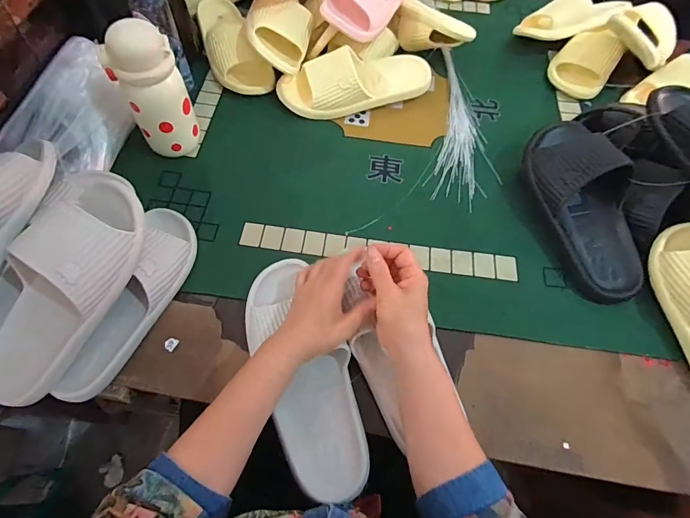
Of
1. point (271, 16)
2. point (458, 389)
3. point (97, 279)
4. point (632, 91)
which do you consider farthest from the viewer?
point (632, 91)

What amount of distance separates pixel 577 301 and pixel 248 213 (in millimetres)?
485

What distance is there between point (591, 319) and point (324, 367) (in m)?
0.361

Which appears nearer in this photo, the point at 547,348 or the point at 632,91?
the point at 547,348

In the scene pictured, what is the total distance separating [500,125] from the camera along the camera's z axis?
70.1cm

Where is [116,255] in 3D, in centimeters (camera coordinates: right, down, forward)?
(-25.4, -0.4, 41.5)

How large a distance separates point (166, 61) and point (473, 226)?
0.494 m

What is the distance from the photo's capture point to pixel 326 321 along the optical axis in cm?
40.5

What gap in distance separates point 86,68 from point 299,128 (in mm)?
329

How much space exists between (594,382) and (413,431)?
25.7 cm

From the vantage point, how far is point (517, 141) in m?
0.675

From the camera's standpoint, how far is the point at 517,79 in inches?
30.28

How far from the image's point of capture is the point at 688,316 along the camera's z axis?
0.483m

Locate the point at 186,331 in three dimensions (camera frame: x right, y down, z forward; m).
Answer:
(-0.206, 0.094, 0.486)

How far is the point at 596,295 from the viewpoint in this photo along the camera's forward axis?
0.516 meters

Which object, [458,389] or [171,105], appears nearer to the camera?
[458,389]

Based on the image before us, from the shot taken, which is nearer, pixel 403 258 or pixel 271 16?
pixel 403 258

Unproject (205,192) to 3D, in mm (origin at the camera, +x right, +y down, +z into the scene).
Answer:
(-225, -106, 604)

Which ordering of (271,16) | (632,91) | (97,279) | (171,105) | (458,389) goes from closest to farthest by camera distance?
(97,279) → (458,389) → (171,105) → (271,16) → (632,91)

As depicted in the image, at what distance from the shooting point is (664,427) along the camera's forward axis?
458 millimetres

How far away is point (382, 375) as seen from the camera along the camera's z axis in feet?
1.461

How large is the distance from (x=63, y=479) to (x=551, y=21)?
4.607 ft

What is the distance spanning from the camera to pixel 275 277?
503mm
